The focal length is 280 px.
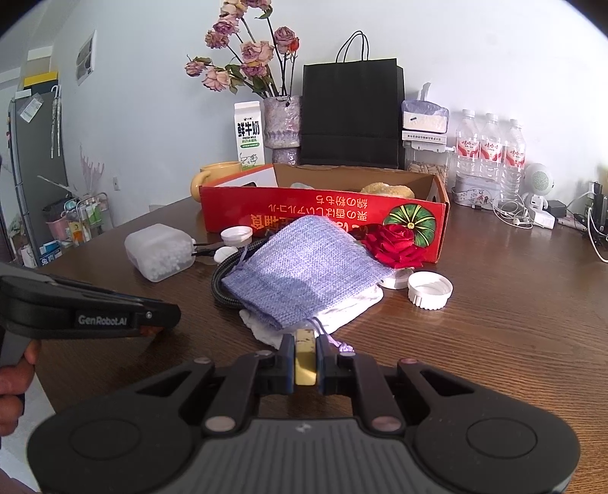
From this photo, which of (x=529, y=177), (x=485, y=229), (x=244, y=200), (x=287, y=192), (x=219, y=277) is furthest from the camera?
(x=529, y=177)

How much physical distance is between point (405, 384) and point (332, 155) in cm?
67.1

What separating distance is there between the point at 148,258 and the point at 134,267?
0.246ft

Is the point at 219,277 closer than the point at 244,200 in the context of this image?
Yes

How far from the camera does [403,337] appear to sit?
0.20 meters

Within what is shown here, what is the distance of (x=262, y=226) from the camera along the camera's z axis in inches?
14.25

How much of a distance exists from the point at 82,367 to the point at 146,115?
134.2cm

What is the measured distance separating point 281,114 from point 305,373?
2.338 ft

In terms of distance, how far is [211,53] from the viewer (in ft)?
2.50

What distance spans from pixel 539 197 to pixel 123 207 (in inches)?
76.97

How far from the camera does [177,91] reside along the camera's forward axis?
905 millimetres

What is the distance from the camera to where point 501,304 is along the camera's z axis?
0.22 metres

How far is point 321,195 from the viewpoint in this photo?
30.9cm

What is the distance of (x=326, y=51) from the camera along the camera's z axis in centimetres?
61.5

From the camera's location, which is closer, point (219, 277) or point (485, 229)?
point (219, 277)

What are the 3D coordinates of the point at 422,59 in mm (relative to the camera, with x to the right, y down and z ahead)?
(300, -549, 520)

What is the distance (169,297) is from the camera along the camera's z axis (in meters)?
0.25

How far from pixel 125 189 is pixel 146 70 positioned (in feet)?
2.35

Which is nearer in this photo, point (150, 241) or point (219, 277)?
point (219, 277)

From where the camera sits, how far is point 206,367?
8.2 cm

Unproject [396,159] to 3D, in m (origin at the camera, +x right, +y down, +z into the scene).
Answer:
(0.209, -0.262, 0.584)

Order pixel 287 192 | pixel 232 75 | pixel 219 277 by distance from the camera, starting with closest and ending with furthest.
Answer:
1. pixel 219 277
2. pixel 287 192
3. pixel 232 75

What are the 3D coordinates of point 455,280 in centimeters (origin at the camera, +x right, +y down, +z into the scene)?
(15.6, 0.7, 26.5)
